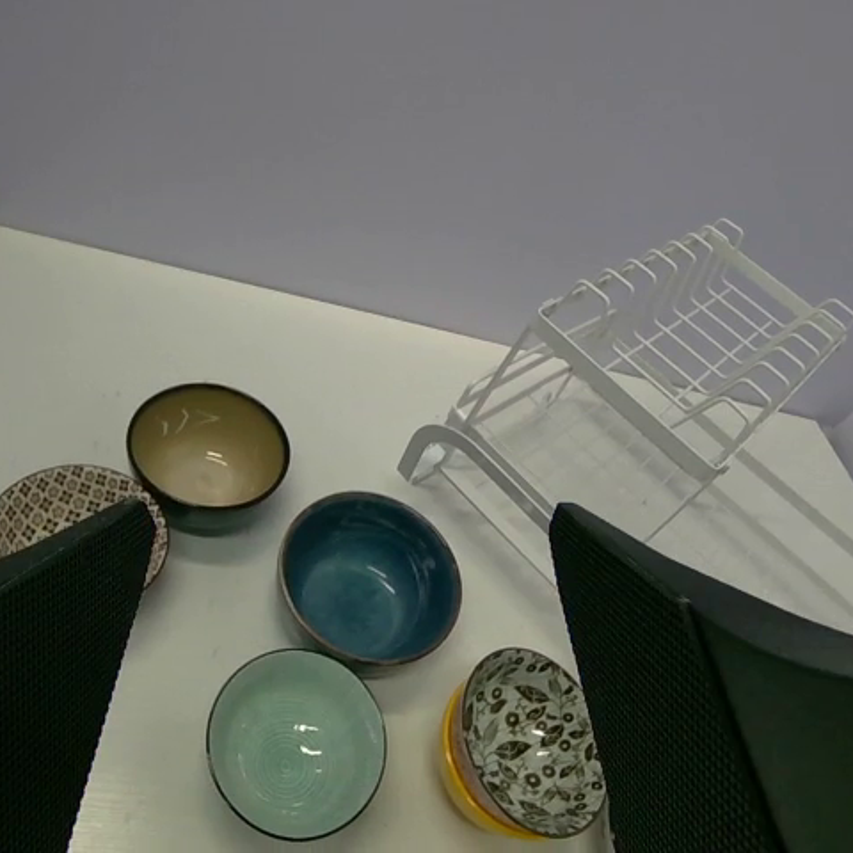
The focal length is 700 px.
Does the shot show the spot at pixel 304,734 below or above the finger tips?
Below.
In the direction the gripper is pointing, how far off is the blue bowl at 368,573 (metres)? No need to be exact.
0.19
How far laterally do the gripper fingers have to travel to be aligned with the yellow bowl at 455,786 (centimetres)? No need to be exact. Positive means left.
-6
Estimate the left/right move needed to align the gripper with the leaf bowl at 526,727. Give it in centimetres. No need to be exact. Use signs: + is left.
-11
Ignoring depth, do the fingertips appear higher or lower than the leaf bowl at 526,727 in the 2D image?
Higher.
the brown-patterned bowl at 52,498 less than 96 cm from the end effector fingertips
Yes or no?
Yes.
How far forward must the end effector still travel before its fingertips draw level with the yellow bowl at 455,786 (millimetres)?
30
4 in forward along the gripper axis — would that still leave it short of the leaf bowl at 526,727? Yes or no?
No.
